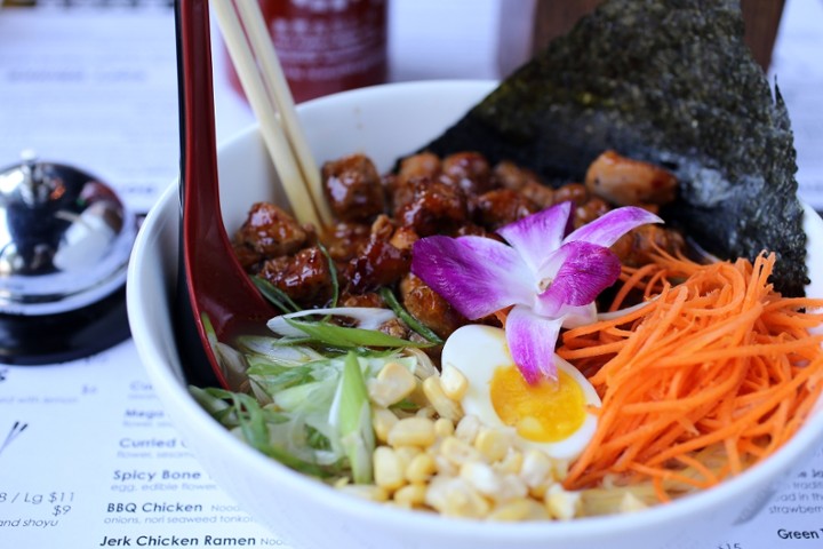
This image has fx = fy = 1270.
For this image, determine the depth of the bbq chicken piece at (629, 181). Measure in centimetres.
That's 41.1 centimetres.
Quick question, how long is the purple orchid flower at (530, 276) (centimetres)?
Approximately 6.7 centimetres.
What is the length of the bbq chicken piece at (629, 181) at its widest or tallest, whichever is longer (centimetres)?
That's around 3.0 centimetres.
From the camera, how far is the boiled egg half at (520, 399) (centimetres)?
34.0 centimetres or so.
